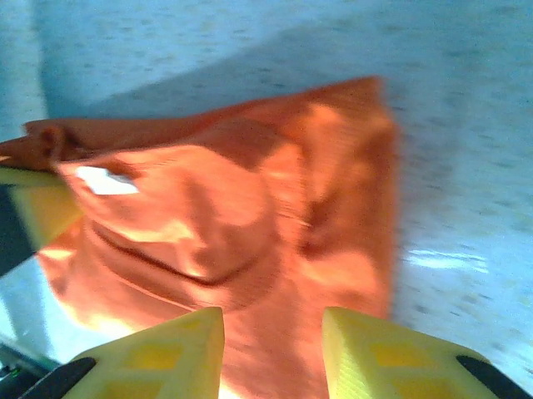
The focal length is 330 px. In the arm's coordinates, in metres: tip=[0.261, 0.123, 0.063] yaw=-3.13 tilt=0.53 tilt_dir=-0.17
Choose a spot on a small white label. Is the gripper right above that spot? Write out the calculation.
Small white label: pixel (98, 180)
Going straight down, the gripper lands at: (324, 259)
Gap right in the image ≈ -0.099 m
Gap up in the image ≈ 0.024 m
Image right, in the arm's axes = (cos(yaw), sin(yaw)) = (cos(-3.13), sin(-3.13)) = (-1.000, -0.012)
Image up, in the arm's axes = (-sin(yaw), cos(yaw)) = (0.012, -1.000)
Move = gap right × image right + gap up × image up = -0.099 × (-1.000, -0.012) + 0.024 × (0.012, -1.000) = (0.099, -0.023) m
Target = tip + move = (0.261, 0.123) + (0.099, -0.023) = (0.360, 0.100) m
Distance to move = √(0.099² + (-0.023)²) = 0.102 m
Lined up (within 0.02 m)? 0.102 ≥ 0.02, so no
